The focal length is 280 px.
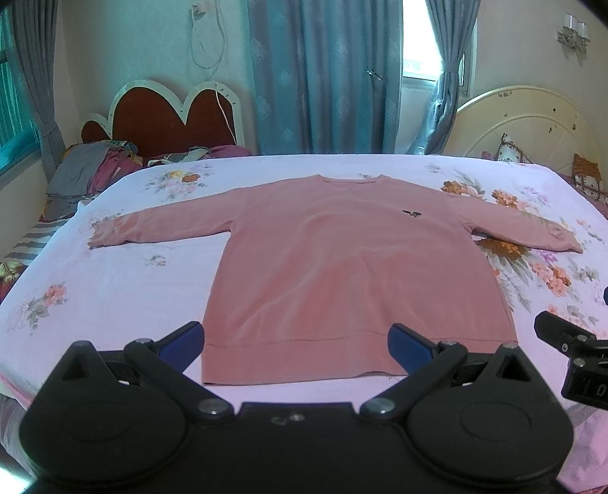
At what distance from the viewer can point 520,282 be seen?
40.3 cm

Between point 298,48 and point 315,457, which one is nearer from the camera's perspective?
point 315,457

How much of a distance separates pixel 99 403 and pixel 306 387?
0.285 m

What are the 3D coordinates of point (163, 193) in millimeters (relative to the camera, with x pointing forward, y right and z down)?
(723, -379, -182)

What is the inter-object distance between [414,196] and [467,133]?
128.3 cm

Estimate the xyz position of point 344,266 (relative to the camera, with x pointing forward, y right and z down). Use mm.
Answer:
(454, 76, 14)

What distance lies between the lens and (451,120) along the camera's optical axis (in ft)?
4.434

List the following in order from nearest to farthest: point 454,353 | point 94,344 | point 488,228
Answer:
point 454,353, point 94,344, point 488,228

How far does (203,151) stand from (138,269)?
4.316 feet

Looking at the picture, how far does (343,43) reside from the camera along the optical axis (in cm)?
119.0

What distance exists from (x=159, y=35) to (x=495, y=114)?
2224mm

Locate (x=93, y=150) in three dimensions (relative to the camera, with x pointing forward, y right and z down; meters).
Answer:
(1.423, -1.362, -0.717)

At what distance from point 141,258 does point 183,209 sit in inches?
7.11

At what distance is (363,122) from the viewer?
1.486 m

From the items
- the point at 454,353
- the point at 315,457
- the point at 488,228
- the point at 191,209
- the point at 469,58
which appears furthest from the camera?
the point at 469,58

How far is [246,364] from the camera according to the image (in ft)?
1.075

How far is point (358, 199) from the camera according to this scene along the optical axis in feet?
2.061

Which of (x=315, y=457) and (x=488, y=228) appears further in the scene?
(x=488, y=228)

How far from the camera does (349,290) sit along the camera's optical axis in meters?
0.414

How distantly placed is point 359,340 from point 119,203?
73.2cm

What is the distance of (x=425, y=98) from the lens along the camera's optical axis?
140.7cm

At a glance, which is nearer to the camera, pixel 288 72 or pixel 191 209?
pixel 191 209

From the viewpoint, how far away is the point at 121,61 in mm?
1341
